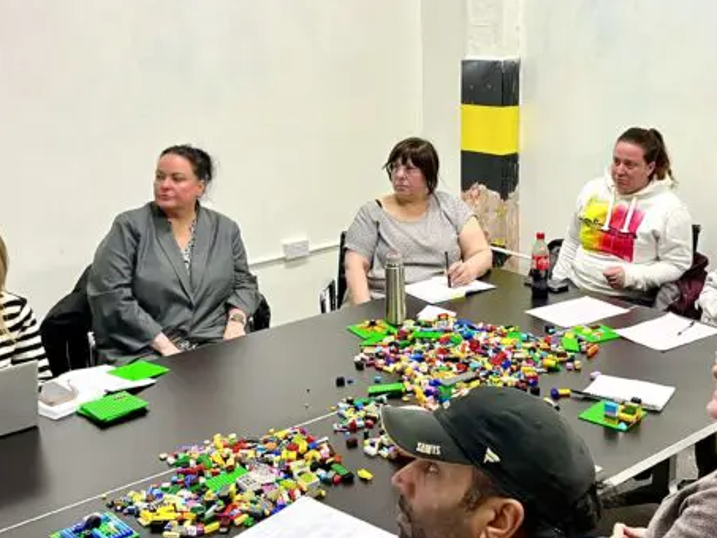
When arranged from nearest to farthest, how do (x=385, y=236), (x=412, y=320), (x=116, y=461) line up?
(x=116, y=461) < (x=412, y=320) < (x=385, y=236)

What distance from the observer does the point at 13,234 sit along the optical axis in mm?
4121

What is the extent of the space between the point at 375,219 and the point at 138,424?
5.71ft

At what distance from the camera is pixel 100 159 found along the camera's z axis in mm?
4320

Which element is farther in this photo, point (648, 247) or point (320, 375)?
point (648, 247)

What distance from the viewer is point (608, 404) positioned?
2315 mm

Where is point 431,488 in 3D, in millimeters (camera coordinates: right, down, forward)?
(95, 285, 1151)

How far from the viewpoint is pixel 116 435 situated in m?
2.29

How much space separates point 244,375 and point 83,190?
1.99 m

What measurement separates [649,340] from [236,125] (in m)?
2.66

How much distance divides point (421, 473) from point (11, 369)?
1.39 meters

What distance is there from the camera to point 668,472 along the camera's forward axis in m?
3.02

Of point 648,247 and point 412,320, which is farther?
point 648,247

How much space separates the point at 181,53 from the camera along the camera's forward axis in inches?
176

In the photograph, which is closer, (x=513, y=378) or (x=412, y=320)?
(x=513, y=378)

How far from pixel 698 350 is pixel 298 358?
1278 mm

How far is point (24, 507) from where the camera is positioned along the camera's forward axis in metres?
1.96

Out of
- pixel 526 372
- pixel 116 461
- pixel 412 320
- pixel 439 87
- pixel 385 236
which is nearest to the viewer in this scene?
pixel 116 461

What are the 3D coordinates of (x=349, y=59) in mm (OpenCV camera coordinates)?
(-50, -1196, 5142)

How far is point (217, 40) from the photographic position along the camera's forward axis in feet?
15.0

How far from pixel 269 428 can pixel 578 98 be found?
3130mm

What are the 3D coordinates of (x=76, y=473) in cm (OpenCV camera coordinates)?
(-65, 47, 209)

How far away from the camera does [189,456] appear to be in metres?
2.12
